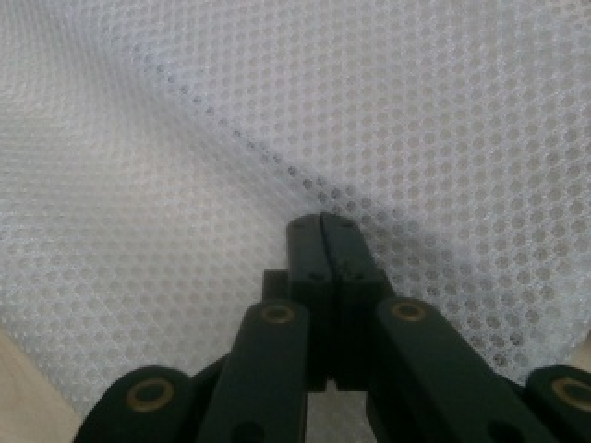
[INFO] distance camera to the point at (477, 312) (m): 0.092
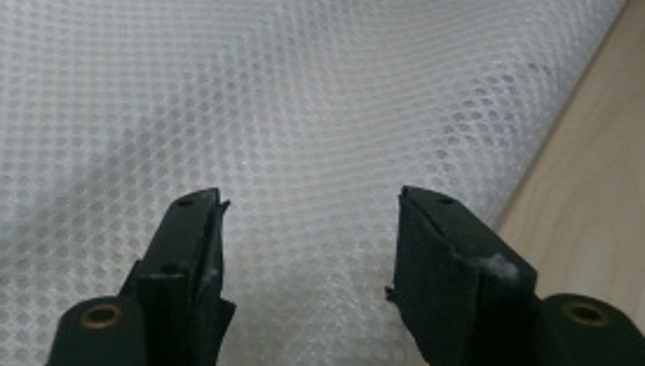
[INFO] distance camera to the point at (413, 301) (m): 0.092
